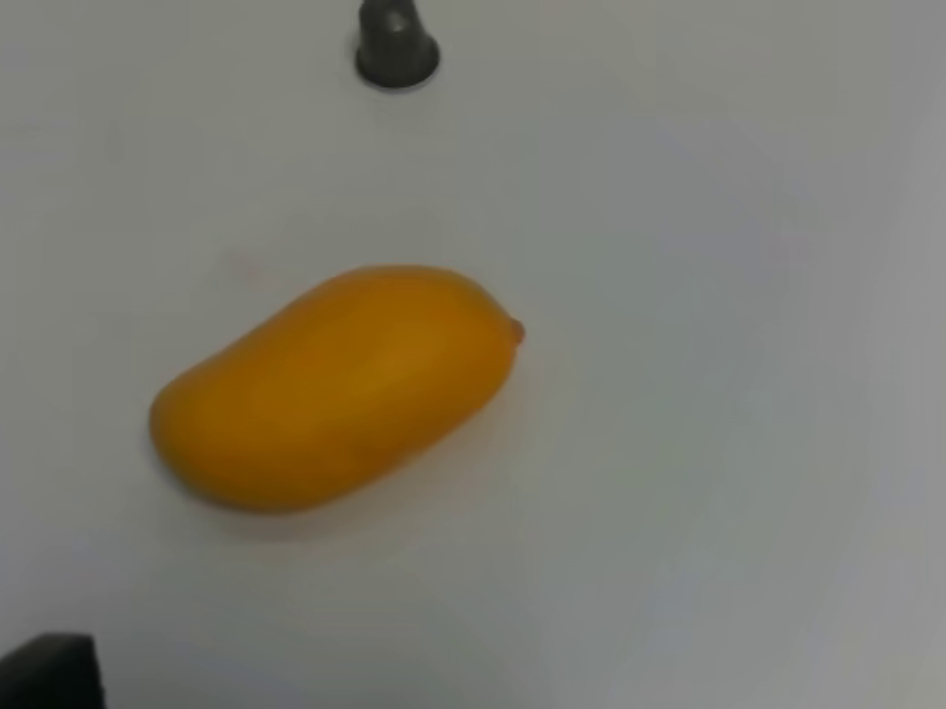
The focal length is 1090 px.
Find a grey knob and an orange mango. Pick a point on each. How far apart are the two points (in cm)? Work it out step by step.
Grey knob: pixel (396, 44), depth ≈ 44.5 cm
Orange mango: pixel (336, 383), depth ≈ 34.0 cm
Gap across the image ≈ 14.2 cm
Depth gap = 44.5 − 34.0 = 10.5 cm
Total distance = √(gap across the image² + depth gap²) = √(14.2² + 10.5²) = 17.7 cm
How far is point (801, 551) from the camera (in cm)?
36.4
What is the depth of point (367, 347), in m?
0.344
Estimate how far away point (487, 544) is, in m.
0.369
